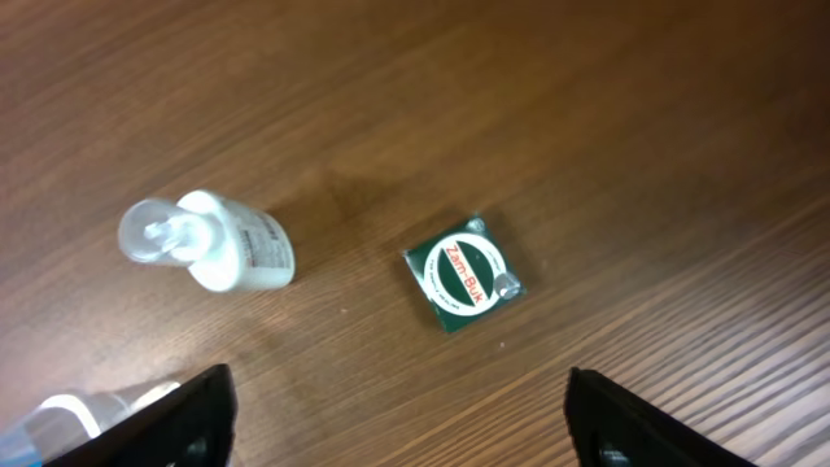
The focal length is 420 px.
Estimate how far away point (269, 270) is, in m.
0.27
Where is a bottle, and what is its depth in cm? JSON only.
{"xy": [202, 234], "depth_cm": 21.7}
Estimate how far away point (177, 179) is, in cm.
34.1
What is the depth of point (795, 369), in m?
0.29
